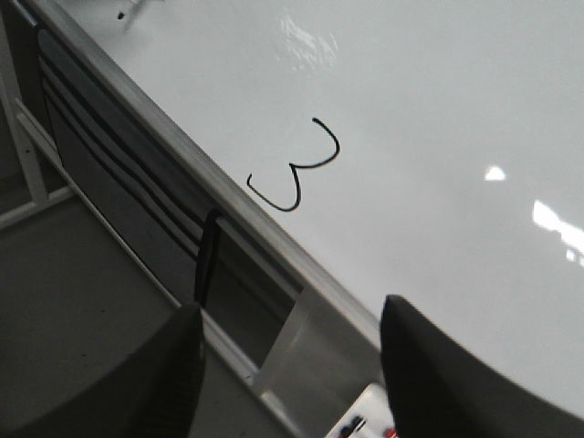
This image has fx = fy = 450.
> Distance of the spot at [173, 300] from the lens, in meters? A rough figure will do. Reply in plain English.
The spot at [173, 300] appears at a camera distance of 0.76 meters.
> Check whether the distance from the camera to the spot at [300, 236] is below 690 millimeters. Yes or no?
Yes.
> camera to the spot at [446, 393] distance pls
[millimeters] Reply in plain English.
The camera is separated from the spot at [446, 393] by 74 millimeters.
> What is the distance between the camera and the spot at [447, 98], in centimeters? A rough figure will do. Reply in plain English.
In this image, the depth of the spot at [447, 98] is roughly 31 centimeters.
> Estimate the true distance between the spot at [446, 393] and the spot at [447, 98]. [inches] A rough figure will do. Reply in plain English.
The 3D distance between the spot at [446, 393] and the spot at [447, 98] comes to 11 inches.
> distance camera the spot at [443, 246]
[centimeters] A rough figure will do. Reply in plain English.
The range from the camera to the spot at [443, 246] is 32 centimeters.
